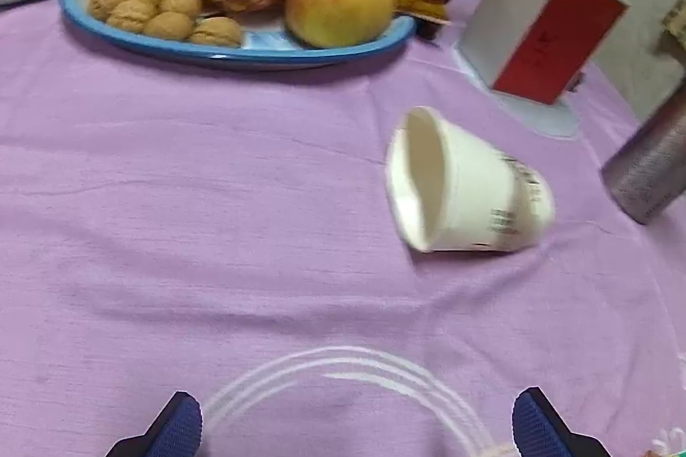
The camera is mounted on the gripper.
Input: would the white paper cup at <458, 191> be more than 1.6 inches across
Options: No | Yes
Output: Yes
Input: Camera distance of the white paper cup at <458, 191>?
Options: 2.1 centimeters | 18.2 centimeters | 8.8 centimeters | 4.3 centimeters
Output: 18.2 centimeters
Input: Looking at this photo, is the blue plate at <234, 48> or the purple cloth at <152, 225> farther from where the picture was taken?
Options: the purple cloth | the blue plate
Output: the blue plate
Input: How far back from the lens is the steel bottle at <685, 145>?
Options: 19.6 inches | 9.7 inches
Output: 9.7 inches
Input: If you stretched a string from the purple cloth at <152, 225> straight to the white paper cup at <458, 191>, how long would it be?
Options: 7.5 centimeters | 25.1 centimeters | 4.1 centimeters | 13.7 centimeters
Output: 13.7 centimeters
